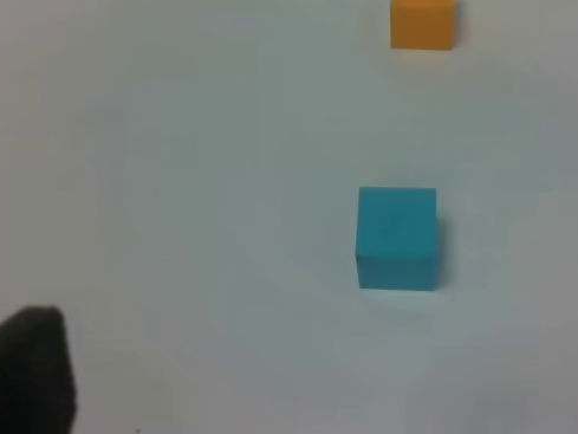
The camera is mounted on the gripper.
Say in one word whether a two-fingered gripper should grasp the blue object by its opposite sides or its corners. Sides
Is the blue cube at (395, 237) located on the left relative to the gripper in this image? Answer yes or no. no
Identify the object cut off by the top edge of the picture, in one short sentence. It is an orange block.
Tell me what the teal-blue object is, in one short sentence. It is a plain cube-shaped block.
